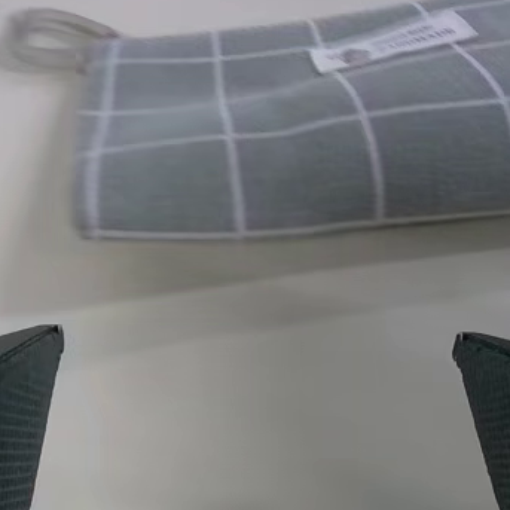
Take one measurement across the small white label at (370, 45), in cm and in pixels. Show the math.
Actual span ≈ 5.6 cm
Opposite edges: (313, 59), (467, 22)
Apparent span = √((467 - 313)² + (59 - 22)²) = 158 px
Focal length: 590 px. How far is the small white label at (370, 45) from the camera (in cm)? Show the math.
Distance from the camera = focal length × actual span / apparent span = 590 × 5.6 / 158 = 20.9 cm
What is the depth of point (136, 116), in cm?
20.1
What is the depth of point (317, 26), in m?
0.235
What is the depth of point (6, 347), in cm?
8.4
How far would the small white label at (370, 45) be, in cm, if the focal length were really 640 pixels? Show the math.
Distance from the camera = focal length × actual span / apparent span = 640 × 5.6 / 158 = 22.7 cm
